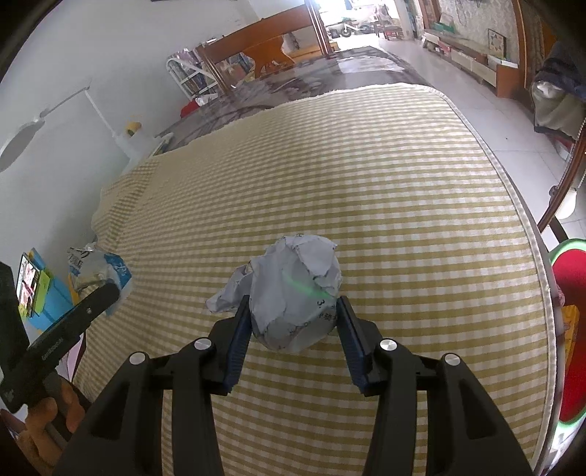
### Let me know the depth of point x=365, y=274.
14.6 centimeters.

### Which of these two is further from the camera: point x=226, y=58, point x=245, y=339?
Point x=226, y=58.

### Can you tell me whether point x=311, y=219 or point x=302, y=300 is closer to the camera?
Point x=302, y=300.

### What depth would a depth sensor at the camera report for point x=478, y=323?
9.8 centimeters.

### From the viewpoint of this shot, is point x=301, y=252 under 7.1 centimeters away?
No.

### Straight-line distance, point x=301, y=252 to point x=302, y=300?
2.3 centimeters.

